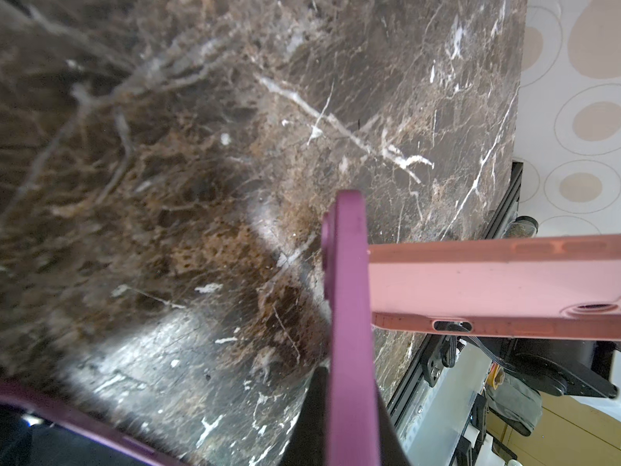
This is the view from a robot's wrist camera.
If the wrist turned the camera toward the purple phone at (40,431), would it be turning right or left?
left
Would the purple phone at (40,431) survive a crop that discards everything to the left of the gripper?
no
